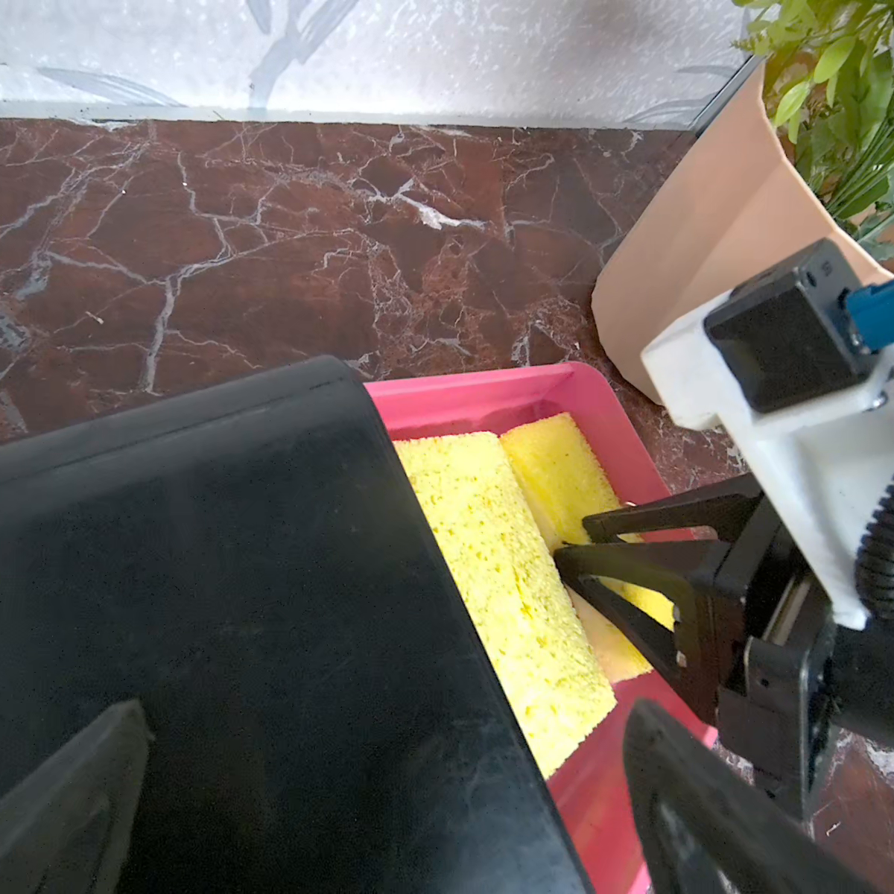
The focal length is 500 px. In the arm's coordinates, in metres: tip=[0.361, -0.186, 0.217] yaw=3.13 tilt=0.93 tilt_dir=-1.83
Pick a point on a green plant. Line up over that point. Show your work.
Green plant: at (887, 76)
Where the gripper would land: (351, 721)
Gap right in the image: about 0.293 m
Gap up in the image: about 0.295 m
Image right, in the arm's axes = (cos(yaw), sin(yaw)) = (cos(3.13), sin(3.13)) = (-1.000, 0.012)
Image up, in the arm's axes = (-sin(yaw), cos(yaw)) = (-0.012, -1.000)
Move = gap right * image right + gap up * image up = 0.293 * (-1.000, 0.012) + 0.295 * (-0.012, -1.000) = (-0.297, -0.291) m
Goal = tip + move = (0.361, -0.186) + (-0.297, -0.291) = (0.064, -0.477) m
Distance to move = sqrt((-0.297)^2 + (-0.291)^2) = 0.416 m
Lined up before the move (within 0.02 m)? 0.416 >= 0.02, so no
